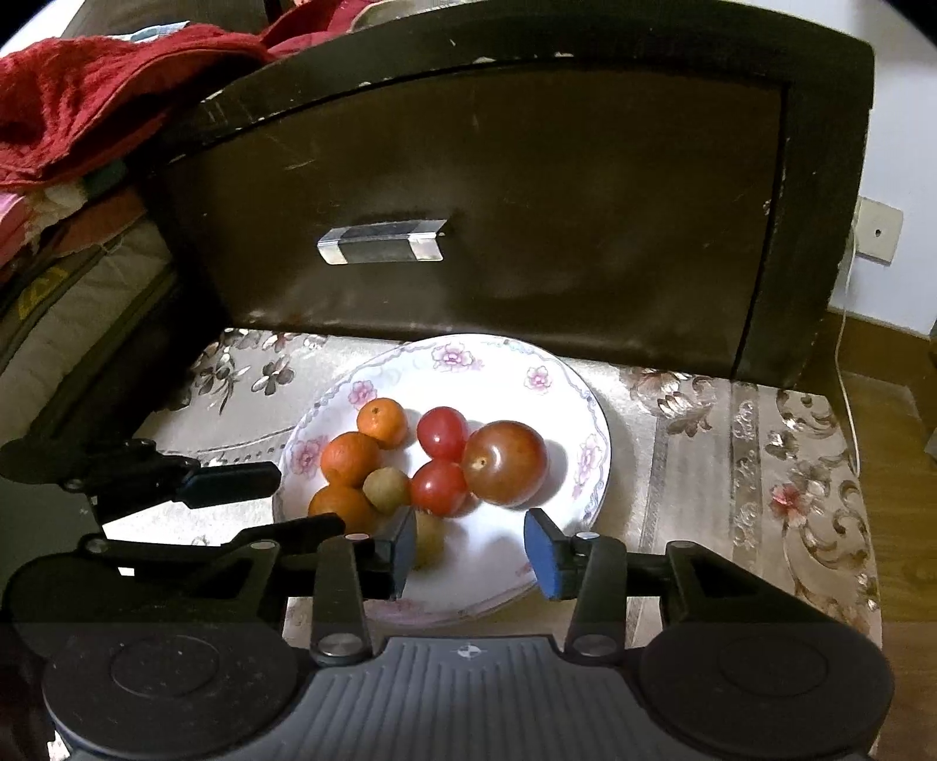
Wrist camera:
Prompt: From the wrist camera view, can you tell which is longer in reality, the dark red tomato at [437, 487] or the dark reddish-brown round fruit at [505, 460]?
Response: dark reddish-brown round fruit

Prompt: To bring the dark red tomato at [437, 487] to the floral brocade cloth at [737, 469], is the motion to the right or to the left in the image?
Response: right

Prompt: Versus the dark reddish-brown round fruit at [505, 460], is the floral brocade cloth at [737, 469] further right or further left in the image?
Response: right

